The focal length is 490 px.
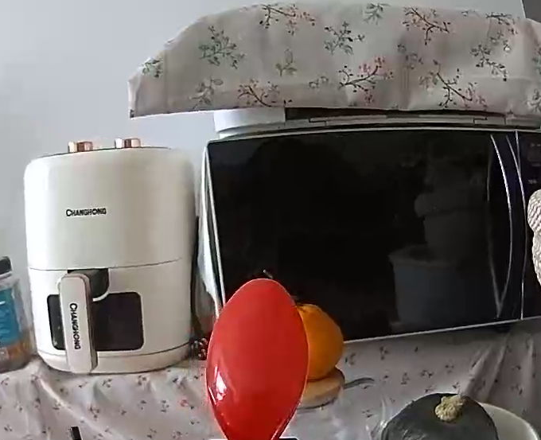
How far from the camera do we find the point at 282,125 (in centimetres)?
52.3

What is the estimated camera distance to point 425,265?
1.813ft

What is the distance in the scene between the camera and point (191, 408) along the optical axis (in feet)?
1.880

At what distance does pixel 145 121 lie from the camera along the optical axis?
2.707 ft

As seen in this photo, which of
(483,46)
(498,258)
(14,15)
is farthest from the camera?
(14,15)

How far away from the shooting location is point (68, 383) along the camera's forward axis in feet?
1.865

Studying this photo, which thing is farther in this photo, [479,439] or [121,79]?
[121,79]

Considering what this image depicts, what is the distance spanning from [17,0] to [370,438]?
932 millimetres

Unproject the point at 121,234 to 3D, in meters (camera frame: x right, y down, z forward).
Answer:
(-0.179, 0.013, 0.574)

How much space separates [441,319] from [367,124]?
245mm

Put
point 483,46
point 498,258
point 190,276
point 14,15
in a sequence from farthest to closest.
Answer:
point 14,15, point 190,276, point 498,258, point 483,46

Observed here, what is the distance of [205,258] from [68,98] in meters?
0.447

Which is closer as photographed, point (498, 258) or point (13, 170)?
point (498, 258)

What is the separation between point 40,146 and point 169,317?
0.435 m

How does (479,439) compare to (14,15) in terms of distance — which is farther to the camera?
(14,15)

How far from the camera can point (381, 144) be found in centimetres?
53.1

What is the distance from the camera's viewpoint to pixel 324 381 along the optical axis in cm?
42.2

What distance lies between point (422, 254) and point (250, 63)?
0.286 meters

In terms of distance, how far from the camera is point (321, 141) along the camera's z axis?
1.717ft

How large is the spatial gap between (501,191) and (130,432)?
21.78 inches

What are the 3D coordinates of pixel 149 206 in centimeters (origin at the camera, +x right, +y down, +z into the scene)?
(-14.7, -1.9, 59.3)

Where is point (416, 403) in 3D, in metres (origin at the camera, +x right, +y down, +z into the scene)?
(0.131, 0.158, 0.398)

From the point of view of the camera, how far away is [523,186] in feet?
1.766
